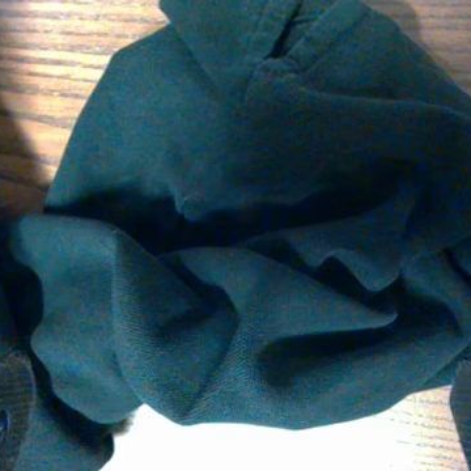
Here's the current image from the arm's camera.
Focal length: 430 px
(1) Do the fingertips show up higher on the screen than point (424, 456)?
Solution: yes
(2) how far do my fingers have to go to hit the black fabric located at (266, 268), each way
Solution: right by 7 millimeters, up by 4 millimeters and forward by 48 millimeters
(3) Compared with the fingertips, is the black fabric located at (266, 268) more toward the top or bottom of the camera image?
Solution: top
